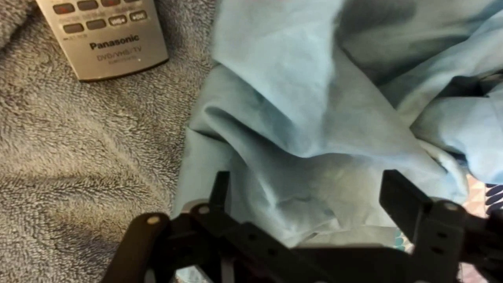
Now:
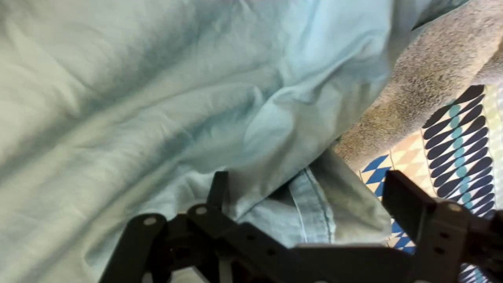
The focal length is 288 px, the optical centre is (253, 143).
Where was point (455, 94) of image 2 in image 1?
out of view
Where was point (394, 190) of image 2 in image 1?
on the gripper
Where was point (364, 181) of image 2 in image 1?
hidden
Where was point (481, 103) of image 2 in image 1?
out of view
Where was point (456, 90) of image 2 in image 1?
out of view
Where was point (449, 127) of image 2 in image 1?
out of view
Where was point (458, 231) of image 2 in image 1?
on the gripper
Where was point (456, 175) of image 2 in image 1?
out of view
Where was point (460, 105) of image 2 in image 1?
out of view
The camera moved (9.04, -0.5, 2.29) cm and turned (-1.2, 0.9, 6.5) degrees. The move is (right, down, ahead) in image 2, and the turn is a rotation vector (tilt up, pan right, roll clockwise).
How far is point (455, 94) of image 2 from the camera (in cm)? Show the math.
Match in image 1: out of view, so can't triangulate
Depth by eye: about 26.7 cm
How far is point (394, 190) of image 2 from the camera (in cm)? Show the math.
Match in image 1: it moves with the camera, so can't triangulate
Depth by eye: about 14.7 cm
